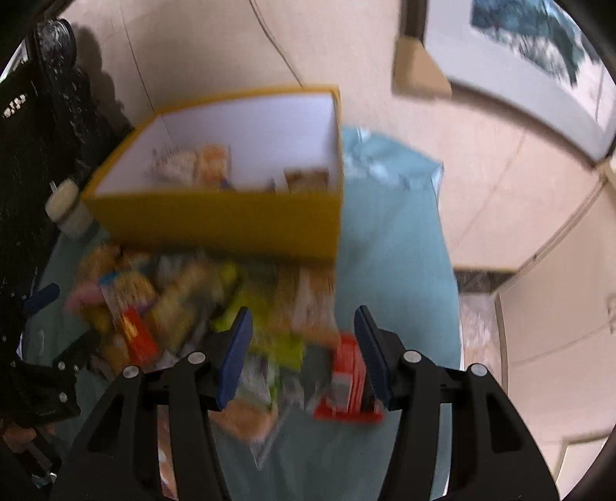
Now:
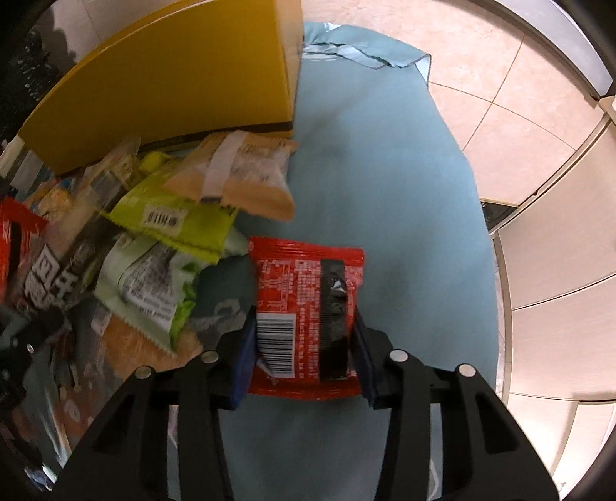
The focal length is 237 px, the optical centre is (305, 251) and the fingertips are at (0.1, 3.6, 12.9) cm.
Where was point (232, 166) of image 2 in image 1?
[307, 311]
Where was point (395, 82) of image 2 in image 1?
[411, 207]
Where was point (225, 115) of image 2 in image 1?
[285, 249]
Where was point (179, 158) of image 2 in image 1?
[254, 278]
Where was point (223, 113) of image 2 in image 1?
[284, 248]
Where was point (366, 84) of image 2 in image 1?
[389, 212]
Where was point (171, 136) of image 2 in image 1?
[242, 253]
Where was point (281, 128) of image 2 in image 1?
[327, 263]
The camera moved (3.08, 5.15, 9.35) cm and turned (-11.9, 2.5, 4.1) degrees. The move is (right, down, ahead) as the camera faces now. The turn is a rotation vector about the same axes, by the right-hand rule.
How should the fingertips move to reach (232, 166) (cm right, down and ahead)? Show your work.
Same point in image 1: (307, 311)
Lens distortion: too large to triangulate
Depth by eye: about 10.6 cm
Right of the camera: about -3.5 cm
Down from the camera: about -4.2 cm
From the fingertips = (right, down, depth) - fingertips = (-3.5, -4.2, 10.6) - (0.1, 3.6, 12.9) = (-3.6, -7.8, -2.3) cm
Would closing now pinch that exact spot? no
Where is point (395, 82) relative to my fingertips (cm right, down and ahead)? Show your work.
Same point in image 1: (411, 207)
Lens distortion: too large to triangulate
Depth by eye: about 20.2 cm
Right of the camera: about 10.1 cm
Down from the camera: about -19.0 cm
From the fingertips = (right, down, depth) - fingertips = (10.1, -19.0, 20.2) - (0.1, 3.6, 12.9) = (10.0, -22.6, 7.3) cm
Would closing now pinch that exact spot? no
